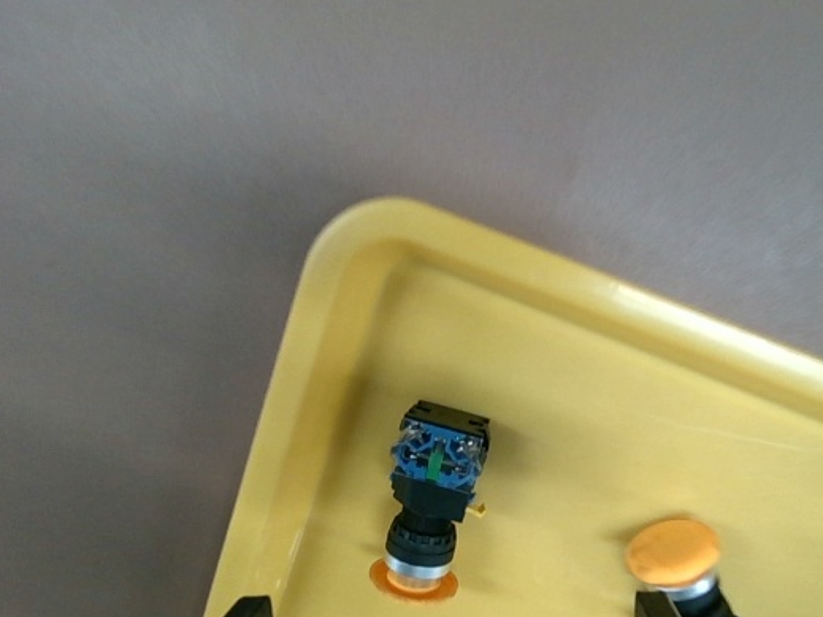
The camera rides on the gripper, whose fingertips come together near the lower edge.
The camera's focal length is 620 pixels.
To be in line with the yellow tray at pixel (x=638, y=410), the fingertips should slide 7.2 cm right.
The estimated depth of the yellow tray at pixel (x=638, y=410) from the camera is 25.9 cm.
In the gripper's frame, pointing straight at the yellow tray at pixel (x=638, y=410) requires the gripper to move up.
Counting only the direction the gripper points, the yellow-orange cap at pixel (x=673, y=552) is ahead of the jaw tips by 7.6 cm.
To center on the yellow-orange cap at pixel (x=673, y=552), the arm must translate right.
